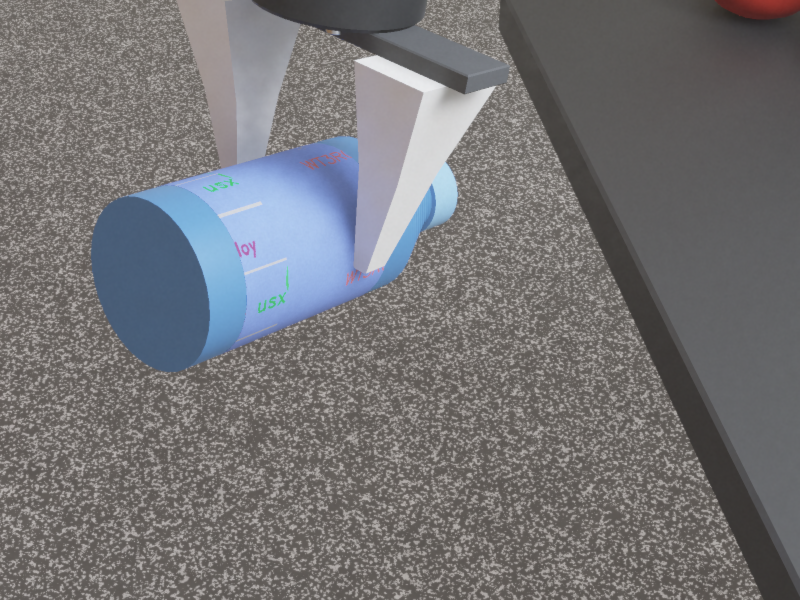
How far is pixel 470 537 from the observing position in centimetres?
171.1

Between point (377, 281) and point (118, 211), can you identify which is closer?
point (118, 211)

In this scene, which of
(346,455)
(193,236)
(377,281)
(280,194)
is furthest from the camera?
(346,455)

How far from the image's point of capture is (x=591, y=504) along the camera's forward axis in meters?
1.763

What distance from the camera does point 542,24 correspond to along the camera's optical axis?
791 mm

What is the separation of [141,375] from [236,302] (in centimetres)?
161.1

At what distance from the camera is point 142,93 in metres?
2.677

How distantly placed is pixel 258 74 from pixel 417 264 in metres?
1.770

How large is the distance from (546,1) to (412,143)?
1.521ft

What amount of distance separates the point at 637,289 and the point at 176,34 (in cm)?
246.1

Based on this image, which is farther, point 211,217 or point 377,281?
point 377,281

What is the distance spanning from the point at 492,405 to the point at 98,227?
5.058ft

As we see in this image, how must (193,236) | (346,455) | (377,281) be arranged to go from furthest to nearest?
(346,455), (377,281), (193,236)

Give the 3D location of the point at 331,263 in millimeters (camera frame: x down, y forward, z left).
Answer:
(-12, 421, 22)

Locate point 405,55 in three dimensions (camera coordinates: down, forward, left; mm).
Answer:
(-73, 382, -2)

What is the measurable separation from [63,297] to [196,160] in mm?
470

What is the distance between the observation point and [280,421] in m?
1.885

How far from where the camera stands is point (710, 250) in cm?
59.9

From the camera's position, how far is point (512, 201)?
2372mm

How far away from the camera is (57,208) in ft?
7.627

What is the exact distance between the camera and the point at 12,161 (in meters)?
2.451

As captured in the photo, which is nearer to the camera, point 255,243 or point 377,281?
point 255,243

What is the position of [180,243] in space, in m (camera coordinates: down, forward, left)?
(-0.017, 0.383, 0.065)
